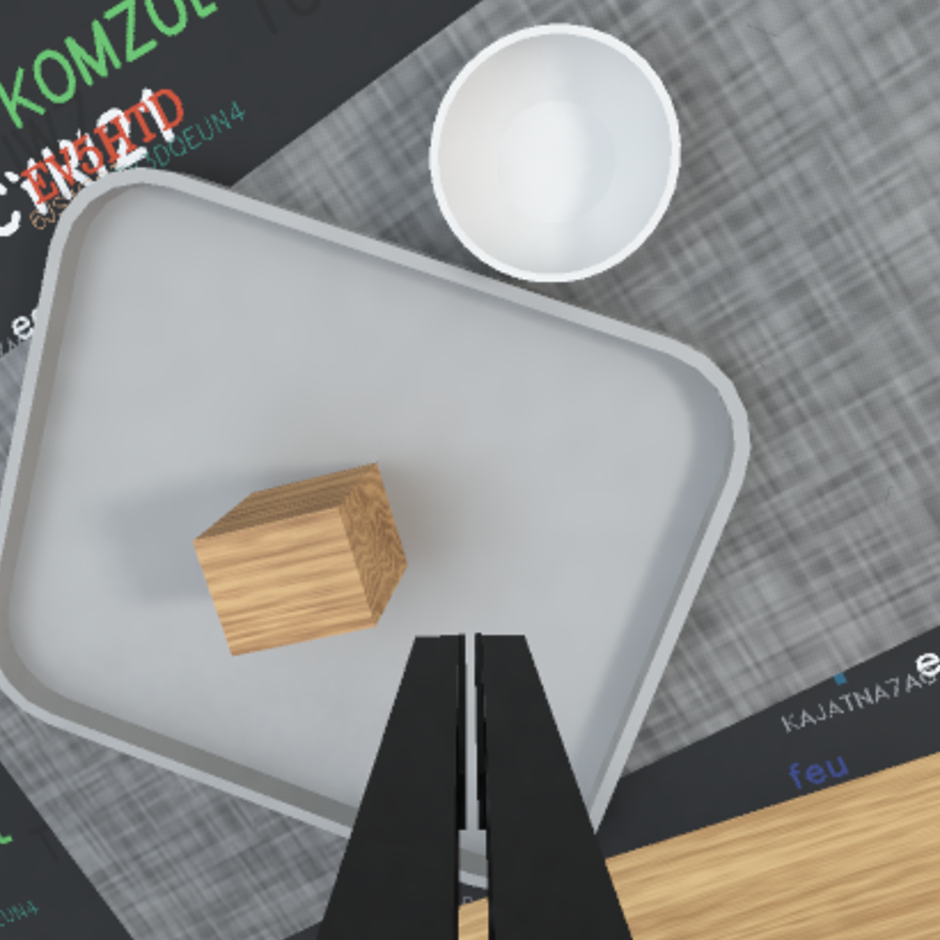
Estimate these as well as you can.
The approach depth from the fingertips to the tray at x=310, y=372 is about 26.8 centimeters.
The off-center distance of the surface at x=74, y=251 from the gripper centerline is 16.6 centimeters left.
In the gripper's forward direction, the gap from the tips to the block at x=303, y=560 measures 19.8 centimeters.
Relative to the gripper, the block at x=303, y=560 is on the left.
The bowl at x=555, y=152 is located 27.1 centimeters from the end effector's fingertips.
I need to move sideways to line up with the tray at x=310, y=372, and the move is 6.6 centimeters left.
